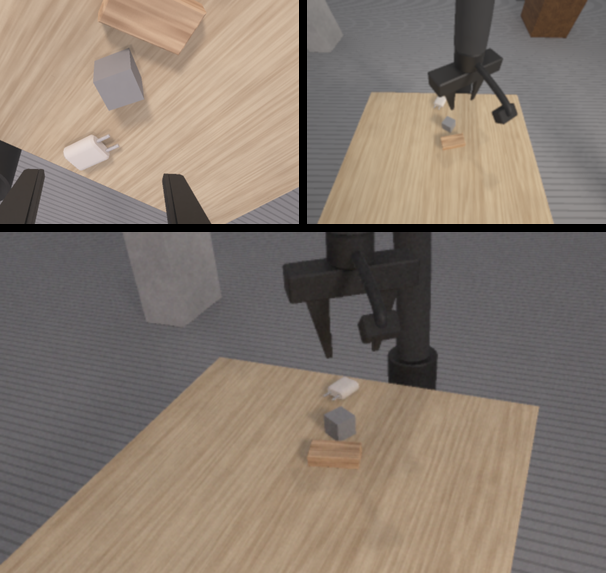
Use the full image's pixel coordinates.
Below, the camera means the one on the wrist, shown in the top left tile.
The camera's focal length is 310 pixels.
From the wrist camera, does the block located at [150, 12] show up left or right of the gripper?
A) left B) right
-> B)
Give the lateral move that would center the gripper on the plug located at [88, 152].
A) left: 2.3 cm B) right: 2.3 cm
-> A)
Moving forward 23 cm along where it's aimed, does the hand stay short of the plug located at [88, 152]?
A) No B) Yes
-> A)
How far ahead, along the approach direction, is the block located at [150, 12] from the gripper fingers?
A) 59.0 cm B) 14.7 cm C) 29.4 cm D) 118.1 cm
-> B)
